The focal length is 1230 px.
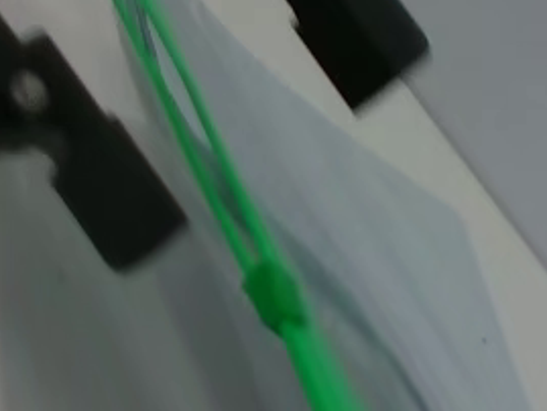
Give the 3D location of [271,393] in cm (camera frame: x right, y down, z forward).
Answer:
(-0.1, 5.6, 37.6)

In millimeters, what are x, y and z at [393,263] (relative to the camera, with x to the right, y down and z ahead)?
(44, 21, 457)

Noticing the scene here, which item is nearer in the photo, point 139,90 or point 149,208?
point 149,208

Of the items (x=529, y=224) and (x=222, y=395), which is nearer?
(x=222, y=395)

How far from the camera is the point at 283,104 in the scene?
1.621 feet

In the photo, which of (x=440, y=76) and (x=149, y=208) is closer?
(x=149, y=208)

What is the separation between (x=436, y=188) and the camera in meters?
0.507

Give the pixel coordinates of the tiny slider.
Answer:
[273, 294]

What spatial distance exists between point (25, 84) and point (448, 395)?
286 millimetres

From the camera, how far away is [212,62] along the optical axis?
0.490 metres

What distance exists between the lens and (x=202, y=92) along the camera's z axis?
18.53 inches

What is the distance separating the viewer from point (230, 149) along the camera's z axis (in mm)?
456

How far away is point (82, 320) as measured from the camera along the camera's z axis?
35.8 cm

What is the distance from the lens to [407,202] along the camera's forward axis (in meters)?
0.489

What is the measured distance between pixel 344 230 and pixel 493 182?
0.297ft

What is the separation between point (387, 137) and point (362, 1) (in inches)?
12.28

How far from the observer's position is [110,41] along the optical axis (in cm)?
46.4

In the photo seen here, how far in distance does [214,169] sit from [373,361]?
0.087 m
